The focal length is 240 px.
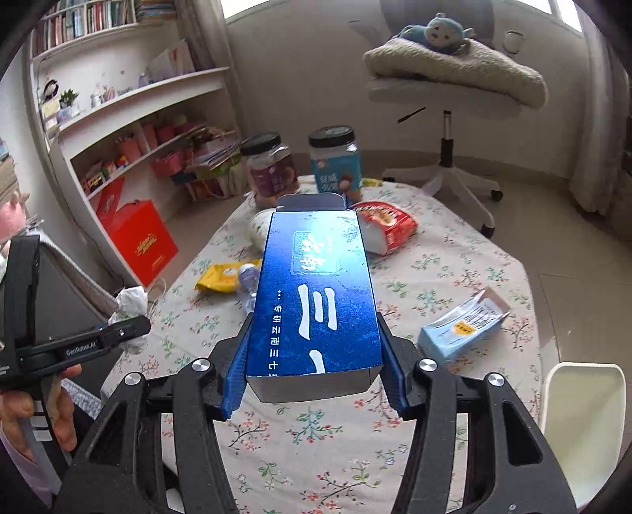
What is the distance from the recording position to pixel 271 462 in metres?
0.185

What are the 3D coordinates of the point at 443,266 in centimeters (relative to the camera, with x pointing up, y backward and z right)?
(-1.2, -34.3, 19.8)

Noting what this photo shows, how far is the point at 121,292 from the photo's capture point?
0.173m

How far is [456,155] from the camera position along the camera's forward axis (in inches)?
42.95

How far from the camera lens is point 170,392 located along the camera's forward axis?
0.209ft

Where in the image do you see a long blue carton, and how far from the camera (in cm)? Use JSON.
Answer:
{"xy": [316, 292], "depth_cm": 11.1}

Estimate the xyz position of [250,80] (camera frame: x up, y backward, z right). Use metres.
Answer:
(1.021, -1.092, -0.379)

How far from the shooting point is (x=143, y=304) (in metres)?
0.183

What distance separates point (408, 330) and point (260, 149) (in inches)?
16.53

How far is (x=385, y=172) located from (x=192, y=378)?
1128 millimetres

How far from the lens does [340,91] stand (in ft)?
3.472

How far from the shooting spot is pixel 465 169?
3.620 ft

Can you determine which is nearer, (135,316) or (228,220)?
(135,316)

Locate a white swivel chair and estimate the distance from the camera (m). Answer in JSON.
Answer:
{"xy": [446, 102], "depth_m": 0.480}

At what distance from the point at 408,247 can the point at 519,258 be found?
0.589m

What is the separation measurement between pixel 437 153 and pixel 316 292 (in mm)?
1354

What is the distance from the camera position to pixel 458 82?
1.414 feet

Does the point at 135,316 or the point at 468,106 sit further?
the point at 468,106
